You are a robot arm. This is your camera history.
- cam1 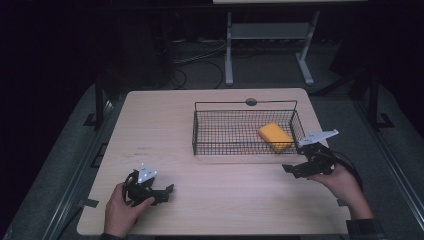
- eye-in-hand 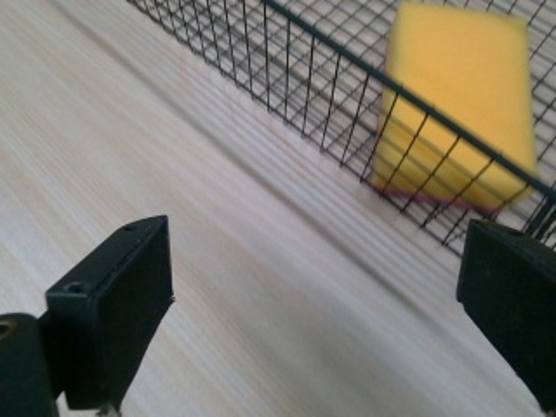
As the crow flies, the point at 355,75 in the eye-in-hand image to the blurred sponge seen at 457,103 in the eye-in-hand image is 68 millimetres.
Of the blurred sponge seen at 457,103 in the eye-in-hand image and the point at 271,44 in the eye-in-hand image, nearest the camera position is the blurred sponge seen at 457,103 in the eye-in-hand image.
